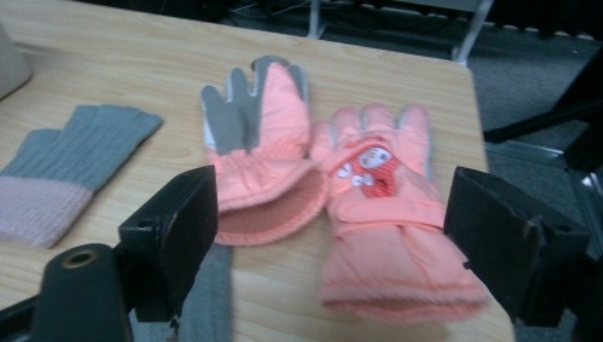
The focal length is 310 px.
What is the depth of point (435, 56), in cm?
155.8
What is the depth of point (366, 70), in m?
0.390
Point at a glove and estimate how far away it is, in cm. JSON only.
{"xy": [398, 281], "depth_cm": 16.1}
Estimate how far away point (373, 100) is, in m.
0.350
